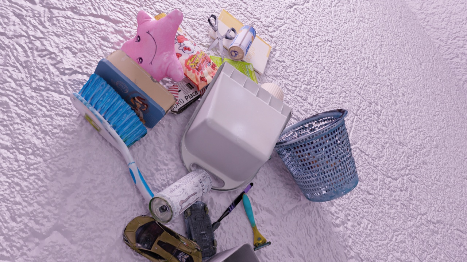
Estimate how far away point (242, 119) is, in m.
0.732
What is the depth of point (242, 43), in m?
0.963
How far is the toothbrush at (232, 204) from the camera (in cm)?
78.6
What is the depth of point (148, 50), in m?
0.718
